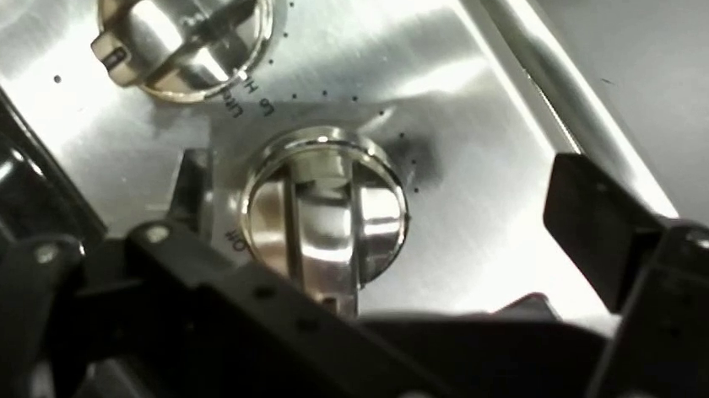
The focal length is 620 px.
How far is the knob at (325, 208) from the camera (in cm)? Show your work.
True size ≈ 4.9 cm
Edges: (258, 163), (396, 256)
Size in the image = √((396 − 258)² + (256 − 163)²) = 166 px
Depth = focal length × true size / size in the image = 620 × 4.9 / 166 = 18.3 cm
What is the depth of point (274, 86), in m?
0.197
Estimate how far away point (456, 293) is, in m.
0.205
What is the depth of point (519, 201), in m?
0.196
